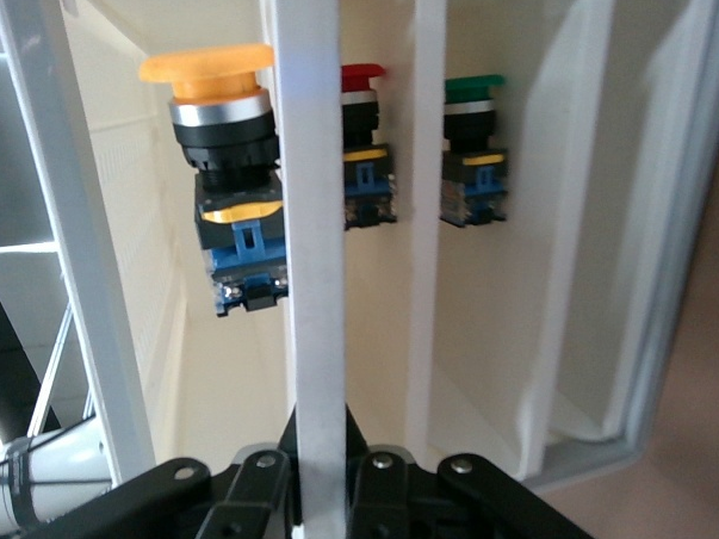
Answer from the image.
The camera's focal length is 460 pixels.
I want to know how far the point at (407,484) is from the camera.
~109 millimeters

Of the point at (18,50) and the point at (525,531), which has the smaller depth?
the point at (525,531)

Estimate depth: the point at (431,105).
~182 millimeters

